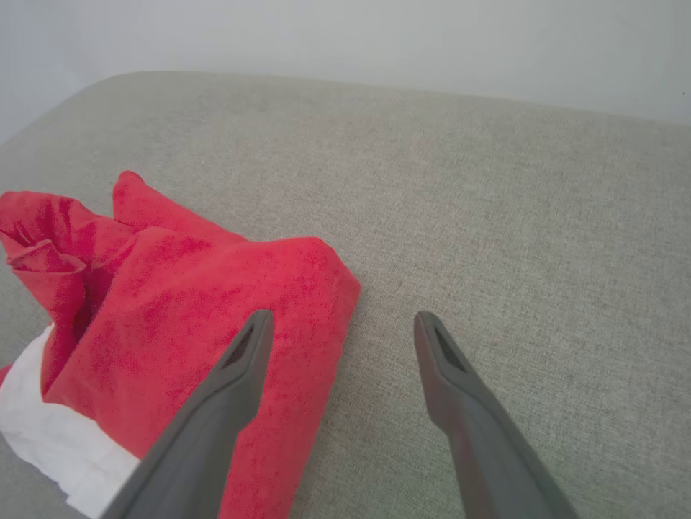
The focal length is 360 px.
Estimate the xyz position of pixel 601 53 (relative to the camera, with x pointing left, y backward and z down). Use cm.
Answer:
(-28.3, -38.8, -22.8)

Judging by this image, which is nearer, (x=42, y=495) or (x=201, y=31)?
(x=42, y=495)

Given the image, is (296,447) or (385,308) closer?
(296,447)

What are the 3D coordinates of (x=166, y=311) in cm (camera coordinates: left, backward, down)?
(7.5, -14.8, 2.2)

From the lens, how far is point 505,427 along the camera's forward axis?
0.069 metres

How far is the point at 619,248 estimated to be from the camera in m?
0.198

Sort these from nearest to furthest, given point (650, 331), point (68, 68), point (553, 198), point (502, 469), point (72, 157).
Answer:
point (502, 469) → point (650, 331) → point (553, 198) → point (72, 157) → point (68, 68)

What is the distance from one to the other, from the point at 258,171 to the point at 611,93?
0.417m

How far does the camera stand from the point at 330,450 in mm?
163

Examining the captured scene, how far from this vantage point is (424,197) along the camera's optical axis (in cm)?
24.1

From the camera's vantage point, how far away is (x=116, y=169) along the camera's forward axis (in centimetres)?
34.2

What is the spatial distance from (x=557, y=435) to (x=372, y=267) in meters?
0.119

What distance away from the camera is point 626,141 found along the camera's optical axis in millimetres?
258

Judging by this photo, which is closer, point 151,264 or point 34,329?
point 151,264

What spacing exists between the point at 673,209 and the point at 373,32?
16.09 inches

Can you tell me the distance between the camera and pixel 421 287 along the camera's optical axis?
20.0cm

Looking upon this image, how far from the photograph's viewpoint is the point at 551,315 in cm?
18.0

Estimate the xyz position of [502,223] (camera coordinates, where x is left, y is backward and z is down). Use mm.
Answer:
(-95, -219, -22)

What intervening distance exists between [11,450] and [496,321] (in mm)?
292

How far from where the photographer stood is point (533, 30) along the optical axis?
1.309ft

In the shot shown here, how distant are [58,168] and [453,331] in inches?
17.00

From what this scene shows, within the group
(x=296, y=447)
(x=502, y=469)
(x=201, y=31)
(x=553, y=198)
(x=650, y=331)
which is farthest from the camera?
(x=201, y=31)

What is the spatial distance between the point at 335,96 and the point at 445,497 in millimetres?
345
